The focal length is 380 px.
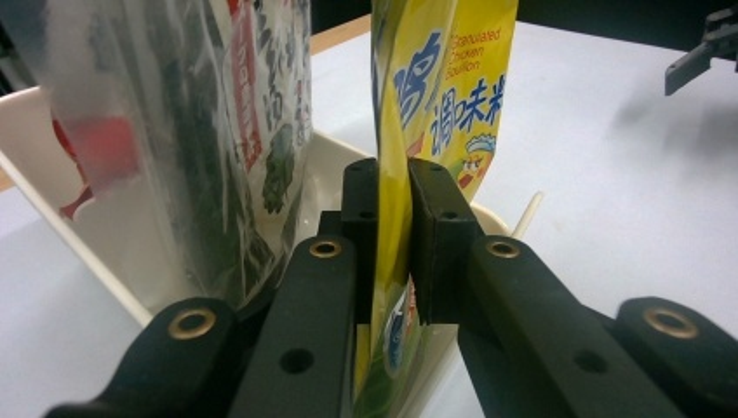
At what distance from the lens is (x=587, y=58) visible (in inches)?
19.00

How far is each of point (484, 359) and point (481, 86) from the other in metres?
0.081

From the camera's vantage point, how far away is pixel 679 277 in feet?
0.730

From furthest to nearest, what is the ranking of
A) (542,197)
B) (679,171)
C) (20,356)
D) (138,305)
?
(679,171), (542,197), (20,356), (138,305)

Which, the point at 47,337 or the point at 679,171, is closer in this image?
the point at 47,337

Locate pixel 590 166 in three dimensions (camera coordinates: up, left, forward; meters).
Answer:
(0.035, -0.180, 0.305)

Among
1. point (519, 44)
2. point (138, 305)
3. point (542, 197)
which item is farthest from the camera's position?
point (519, 44)

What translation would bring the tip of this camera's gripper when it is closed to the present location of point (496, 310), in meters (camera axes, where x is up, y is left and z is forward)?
(-0.022, -0.017, -0.045)

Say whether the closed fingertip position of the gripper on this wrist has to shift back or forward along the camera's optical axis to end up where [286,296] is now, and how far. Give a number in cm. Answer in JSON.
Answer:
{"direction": "back", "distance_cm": 4.5}

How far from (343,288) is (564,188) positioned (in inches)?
10.55

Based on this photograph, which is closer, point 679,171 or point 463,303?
point 463,303

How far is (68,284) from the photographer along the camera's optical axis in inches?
8.47

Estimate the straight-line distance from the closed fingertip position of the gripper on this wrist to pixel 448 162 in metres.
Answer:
0.029

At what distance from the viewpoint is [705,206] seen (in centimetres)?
27.1

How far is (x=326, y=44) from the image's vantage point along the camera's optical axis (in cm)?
53.5

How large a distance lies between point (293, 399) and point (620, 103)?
1.499ft

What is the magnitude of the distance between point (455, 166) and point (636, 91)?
0.401 metres

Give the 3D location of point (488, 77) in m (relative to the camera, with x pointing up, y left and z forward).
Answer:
(0.040, -0.036, 0.116)

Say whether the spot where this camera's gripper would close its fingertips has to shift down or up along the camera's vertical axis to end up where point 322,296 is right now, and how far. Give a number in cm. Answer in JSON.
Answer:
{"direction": "down", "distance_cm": 1.9}

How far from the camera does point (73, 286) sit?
8.45 inches

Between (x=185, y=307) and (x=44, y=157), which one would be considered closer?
(x=185, y=307)

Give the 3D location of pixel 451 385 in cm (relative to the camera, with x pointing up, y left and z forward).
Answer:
(-8.2, -3.8, 17.5)

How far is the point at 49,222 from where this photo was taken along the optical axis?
13.3 cm

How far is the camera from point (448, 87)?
10.3cm

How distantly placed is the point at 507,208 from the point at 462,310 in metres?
0.202

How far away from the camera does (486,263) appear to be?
2.77 inches

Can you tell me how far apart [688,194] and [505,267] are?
11.88 inches
